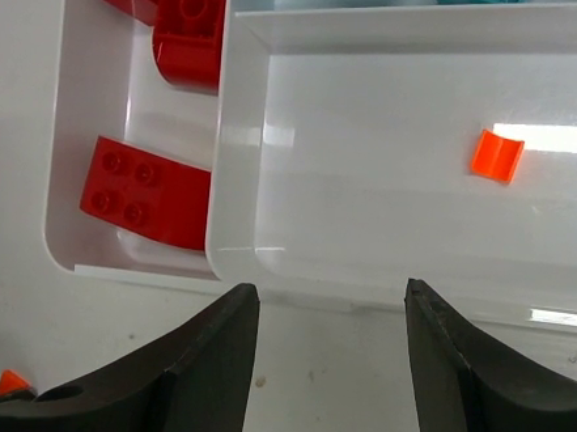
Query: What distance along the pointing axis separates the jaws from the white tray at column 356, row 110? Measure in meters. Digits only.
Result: 0.093
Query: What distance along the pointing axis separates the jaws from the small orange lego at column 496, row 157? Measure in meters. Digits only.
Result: 0.061
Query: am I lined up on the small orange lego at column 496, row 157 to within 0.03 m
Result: no
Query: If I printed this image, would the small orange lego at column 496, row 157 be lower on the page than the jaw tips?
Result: no
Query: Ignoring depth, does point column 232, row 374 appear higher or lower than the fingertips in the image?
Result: lower
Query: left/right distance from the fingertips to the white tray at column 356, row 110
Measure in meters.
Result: right by 0.009
